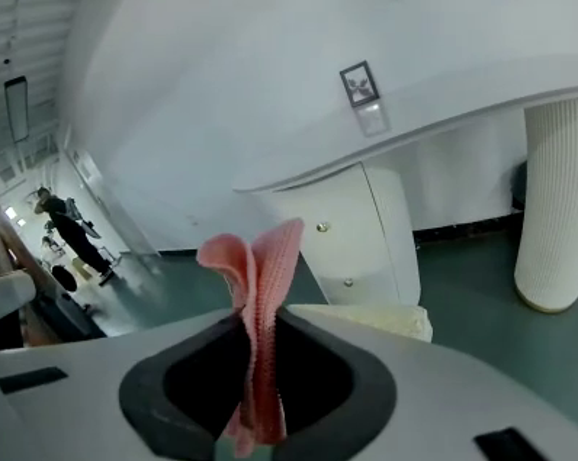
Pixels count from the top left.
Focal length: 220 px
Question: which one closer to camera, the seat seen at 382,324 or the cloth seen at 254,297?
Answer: The cloth.

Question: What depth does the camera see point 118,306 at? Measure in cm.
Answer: Somewhere near 202.0 cm.

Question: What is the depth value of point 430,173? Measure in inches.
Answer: Around 32.9 in.

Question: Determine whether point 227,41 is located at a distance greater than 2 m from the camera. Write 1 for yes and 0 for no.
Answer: 0

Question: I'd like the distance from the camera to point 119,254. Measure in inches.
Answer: Around 140.1 in.

